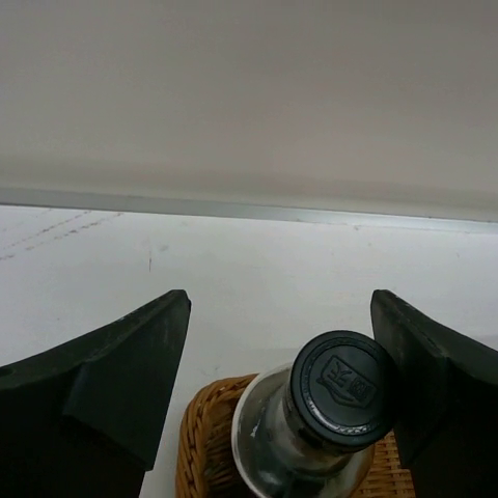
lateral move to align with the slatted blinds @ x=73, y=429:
slatted blinds not visible
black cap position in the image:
x=346, y=387
